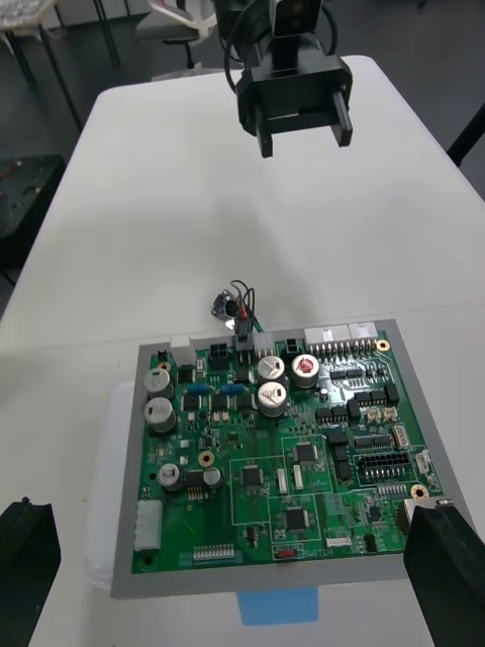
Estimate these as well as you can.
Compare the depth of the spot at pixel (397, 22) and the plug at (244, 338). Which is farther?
The spot at pixel (397, 22)

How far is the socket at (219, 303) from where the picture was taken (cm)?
49.9 cm

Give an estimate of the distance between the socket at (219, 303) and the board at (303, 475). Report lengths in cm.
29.9 cm

